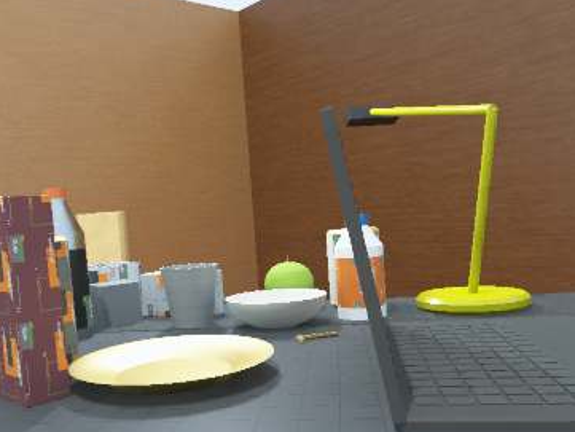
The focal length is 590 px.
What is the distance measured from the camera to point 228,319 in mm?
796

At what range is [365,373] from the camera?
1.616 ft

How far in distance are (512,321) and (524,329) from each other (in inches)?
1.65

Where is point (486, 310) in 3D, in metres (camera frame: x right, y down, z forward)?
(0.234, 0.113, 0.718)

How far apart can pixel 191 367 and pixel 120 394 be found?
0.265ft

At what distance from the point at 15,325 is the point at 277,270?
45.7cm

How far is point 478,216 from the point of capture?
2.476 ft

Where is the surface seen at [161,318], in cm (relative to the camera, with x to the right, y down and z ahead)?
(-18.6, 15.1, 84.4)

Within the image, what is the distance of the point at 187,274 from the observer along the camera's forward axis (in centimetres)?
73.7

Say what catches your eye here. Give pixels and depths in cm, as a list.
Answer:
- cup (190, 294): 74.1 cm
- bottle (349, 276): 73.8 cm
- bowl (276, 311): 67.9 cm
- plate (171, 362): 55.0 cm

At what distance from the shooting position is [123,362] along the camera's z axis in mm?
543

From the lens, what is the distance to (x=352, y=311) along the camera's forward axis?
29.03 inches

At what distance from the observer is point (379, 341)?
0.349m

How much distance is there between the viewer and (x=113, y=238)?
203.6cm
